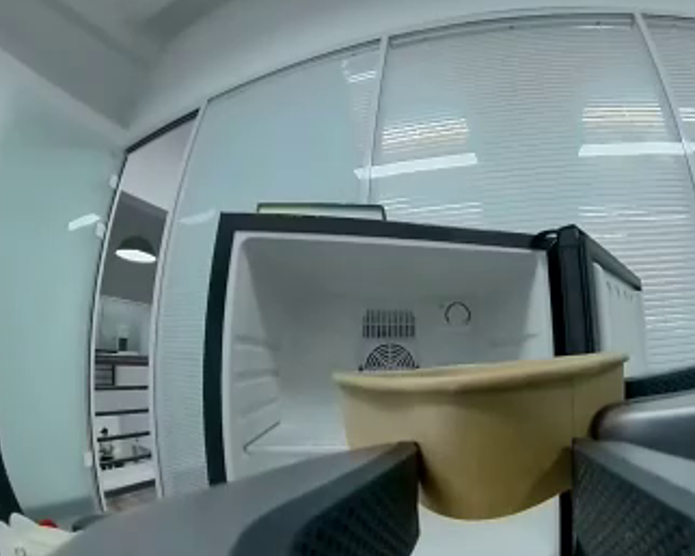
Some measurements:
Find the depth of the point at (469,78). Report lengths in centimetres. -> 108.7
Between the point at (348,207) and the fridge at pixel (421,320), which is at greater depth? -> fridge at pixel (421,320)
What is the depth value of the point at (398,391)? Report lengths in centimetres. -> 11.6
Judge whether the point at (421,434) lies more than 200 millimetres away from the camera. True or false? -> false
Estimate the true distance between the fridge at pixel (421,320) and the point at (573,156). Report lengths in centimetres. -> 78.1
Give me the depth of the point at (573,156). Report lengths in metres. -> 0.826
